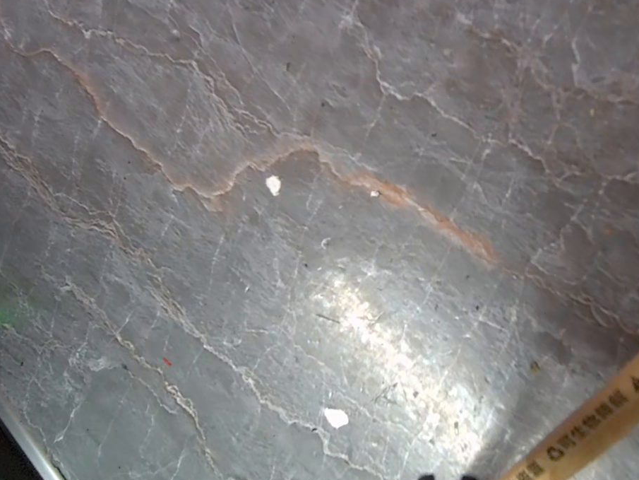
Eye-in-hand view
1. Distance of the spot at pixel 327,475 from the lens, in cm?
Approx. 17.6 cm.
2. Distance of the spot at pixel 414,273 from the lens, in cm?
Approx. 15.6 cm.
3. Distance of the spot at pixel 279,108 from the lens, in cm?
Approx. 17.8 cm.
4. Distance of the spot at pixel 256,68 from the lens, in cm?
Approx. 18.1 cm.
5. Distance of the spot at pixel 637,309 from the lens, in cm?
Approx. 12.3 cm.
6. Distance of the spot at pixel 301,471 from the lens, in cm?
Approx. 18.1 cm.
